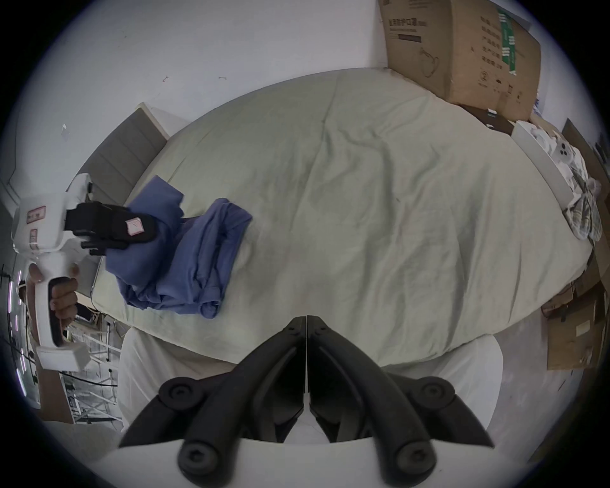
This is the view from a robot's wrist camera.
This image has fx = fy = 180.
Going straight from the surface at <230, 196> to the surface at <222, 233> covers 9.8 centimeters.
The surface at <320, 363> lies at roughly 7.3 centimeters from the camera.
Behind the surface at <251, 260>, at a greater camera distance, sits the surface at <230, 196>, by 7.5 centimeters.
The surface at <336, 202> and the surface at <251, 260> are 13.9 centimeters apart.
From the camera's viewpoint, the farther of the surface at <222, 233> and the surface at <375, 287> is the surface at <222, 233>.
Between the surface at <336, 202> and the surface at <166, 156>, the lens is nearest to the surface at <336, 202>.
